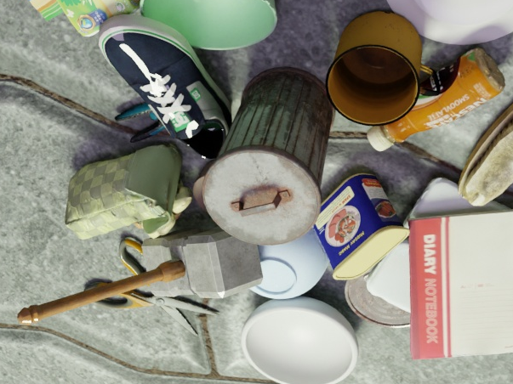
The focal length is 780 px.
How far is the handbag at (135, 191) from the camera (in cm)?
107.7
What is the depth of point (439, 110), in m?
0.88
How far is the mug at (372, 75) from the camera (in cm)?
87.7
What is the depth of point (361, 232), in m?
0.99
